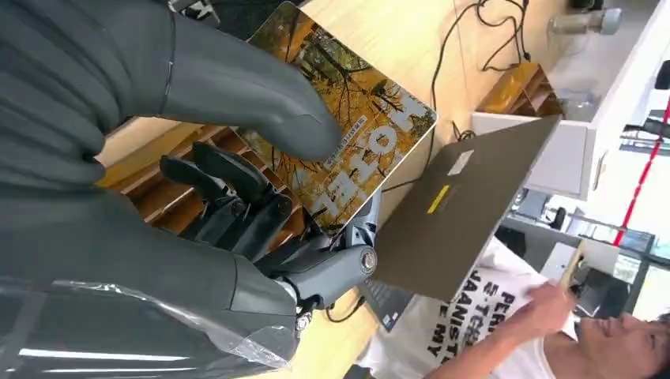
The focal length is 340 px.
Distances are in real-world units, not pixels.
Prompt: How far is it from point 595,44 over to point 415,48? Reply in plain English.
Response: Roughly 689 mm.

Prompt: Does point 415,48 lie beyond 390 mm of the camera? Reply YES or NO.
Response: YES.

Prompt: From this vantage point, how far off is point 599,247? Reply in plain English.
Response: Maybe 1727 mm.

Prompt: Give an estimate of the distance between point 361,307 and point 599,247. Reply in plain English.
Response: It comes to 1686 mm.

